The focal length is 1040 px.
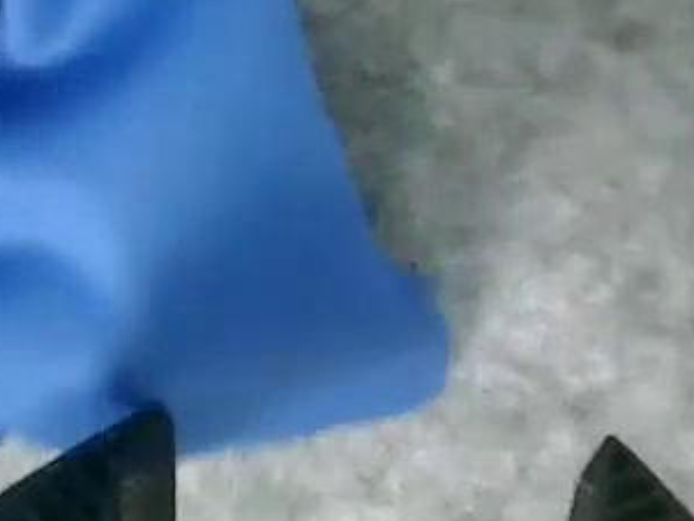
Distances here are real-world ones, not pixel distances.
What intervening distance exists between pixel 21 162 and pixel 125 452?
40mm

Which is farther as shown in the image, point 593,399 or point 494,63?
point 593,399

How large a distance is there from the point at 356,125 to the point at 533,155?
2.2cm

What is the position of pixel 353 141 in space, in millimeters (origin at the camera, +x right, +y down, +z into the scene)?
(1, -15, 132)

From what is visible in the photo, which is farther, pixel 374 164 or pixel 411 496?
pixel 411 496

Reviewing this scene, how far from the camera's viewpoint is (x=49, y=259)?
137 mm

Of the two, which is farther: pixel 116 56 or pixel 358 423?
pixel 358 423

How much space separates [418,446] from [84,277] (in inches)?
2.25

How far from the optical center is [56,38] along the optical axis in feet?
0.41

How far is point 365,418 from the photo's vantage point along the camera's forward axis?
0.15m

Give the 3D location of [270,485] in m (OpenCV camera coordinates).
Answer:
(-0.012, 0.035, 0.165)

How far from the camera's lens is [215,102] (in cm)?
12.8

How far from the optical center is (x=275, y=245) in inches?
5.49

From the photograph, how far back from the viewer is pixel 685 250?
5.57 inches

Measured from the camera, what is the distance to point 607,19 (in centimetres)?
12.3

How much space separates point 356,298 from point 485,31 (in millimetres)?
40

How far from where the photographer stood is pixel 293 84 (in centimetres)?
12.8

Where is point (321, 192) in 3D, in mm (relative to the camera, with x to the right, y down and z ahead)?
(-3, -9, 136)

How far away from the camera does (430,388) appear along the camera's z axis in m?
0.15

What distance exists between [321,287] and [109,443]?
1.47 inches
